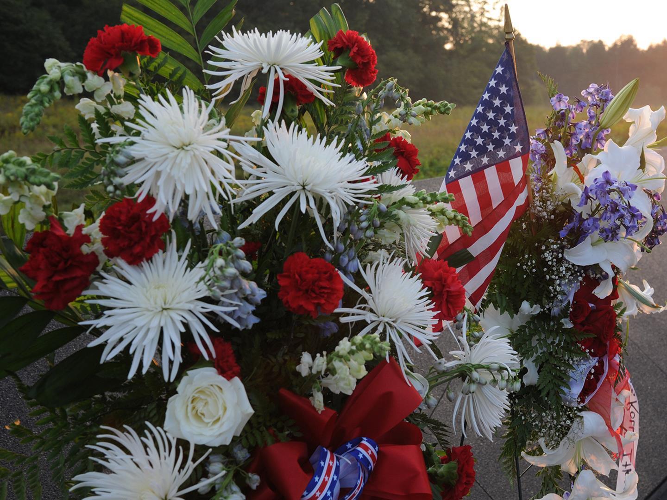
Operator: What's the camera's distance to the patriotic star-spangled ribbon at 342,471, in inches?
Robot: About 31.6 in from the camera.
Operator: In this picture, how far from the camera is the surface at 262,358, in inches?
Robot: Depth: 31.0 in.
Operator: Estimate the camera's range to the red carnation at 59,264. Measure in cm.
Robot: That's 67.9 cm.
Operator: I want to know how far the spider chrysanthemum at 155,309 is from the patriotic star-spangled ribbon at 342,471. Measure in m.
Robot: Straight line: 0.229 m.
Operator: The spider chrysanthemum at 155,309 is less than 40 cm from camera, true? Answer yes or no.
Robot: No.
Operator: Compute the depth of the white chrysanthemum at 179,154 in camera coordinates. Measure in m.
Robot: I'd estimate 0.689 m.
